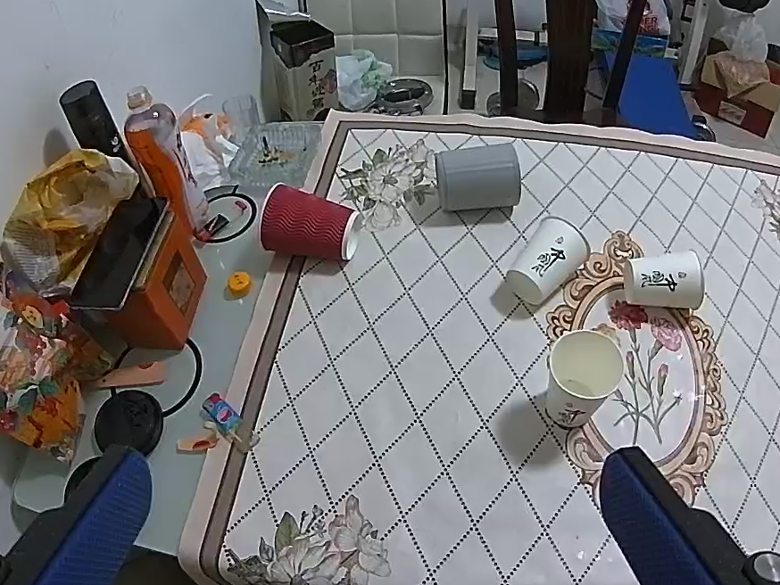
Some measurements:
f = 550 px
**Approaching the grey cup @ (474, 177) to sweep it over to the red ribbed cup @ (301, 222): come at it from the left or right, in camera terms?
a. left
b. right**
b.

**From the camera's view, which of right or left makes the statement 'the grey cup @ (474, 177) lies to the ___ of the red ribbed cup @ (301, 222)' true?
a. right
b. left**
a.

